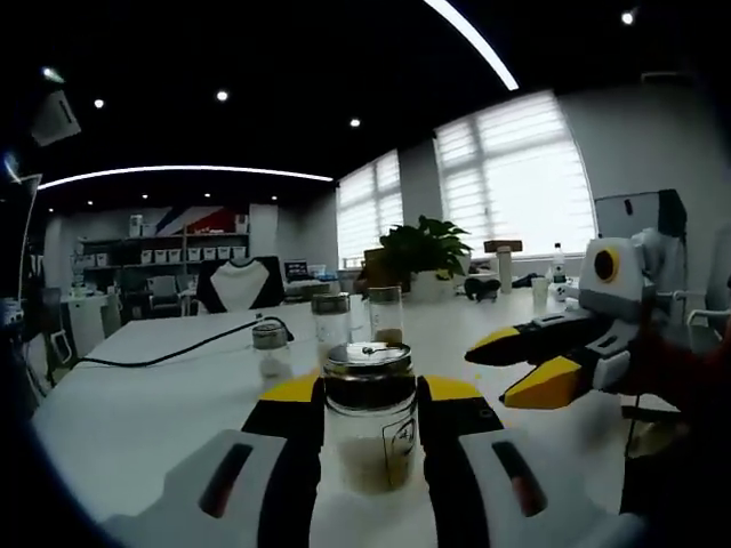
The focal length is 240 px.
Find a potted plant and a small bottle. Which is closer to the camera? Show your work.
Potted plant: at (423, 254), depth ≈ 97.3 cm
Small bottle: at (386, 308), depth ≈ 38.3 cm
Comparison: 38.3 < 97.3
Answer: small bottle
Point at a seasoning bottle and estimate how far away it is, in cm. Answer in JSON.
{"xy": [270, 336], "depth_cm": 26.4}
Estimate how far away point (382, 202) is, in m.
3.57
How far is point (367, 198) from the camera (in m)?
3.82
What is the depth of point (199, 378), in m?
0.28
